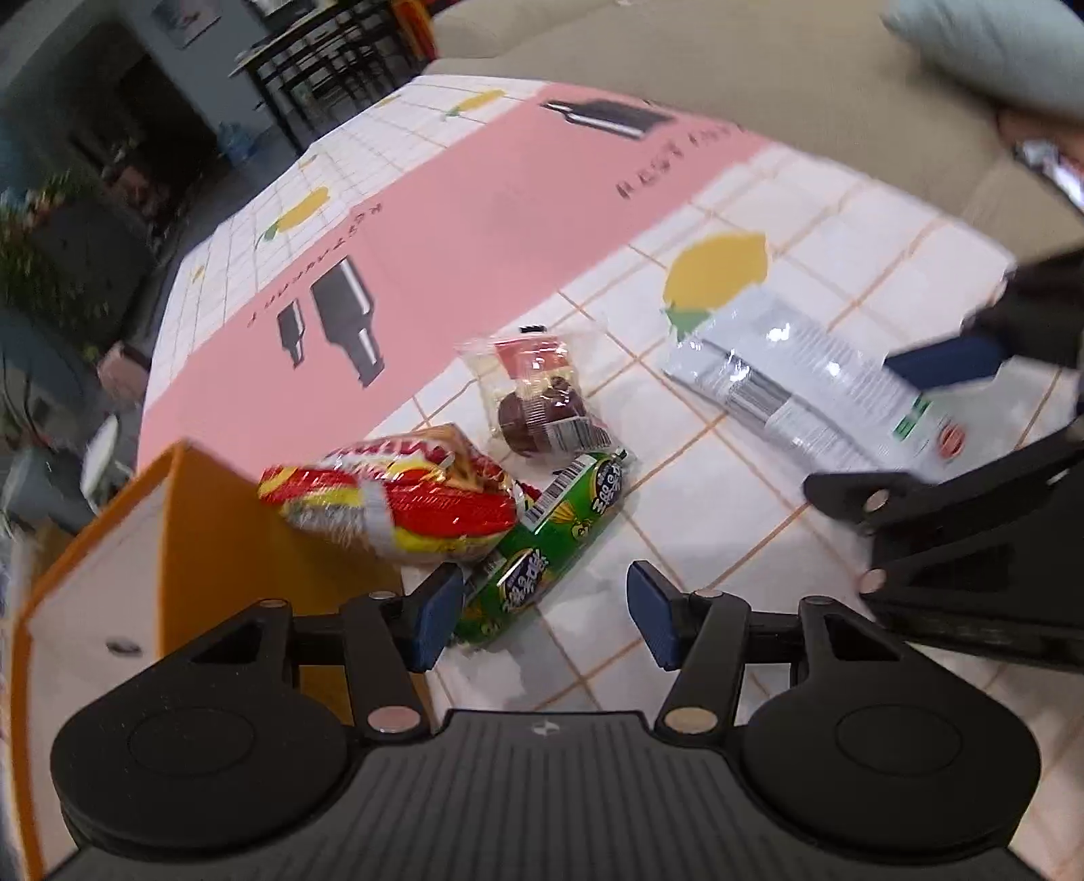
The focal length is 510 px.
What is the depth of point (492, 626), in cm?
16.9
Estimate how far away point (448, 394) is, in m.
0.25
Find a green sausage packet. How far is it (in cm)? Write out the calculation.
Location: (536, 551)
Opposite edges: (458, 640), (624, 451)
Size in pixels = √((624 - 458)² + (640 - 451)²) = 252 px
Physical size ≈ 9.1 cm
Depth = focal length × physical size / size in pixels = 510 × 9.1 / 252 = 18.4 cm
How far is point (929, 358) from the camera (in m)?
0.13
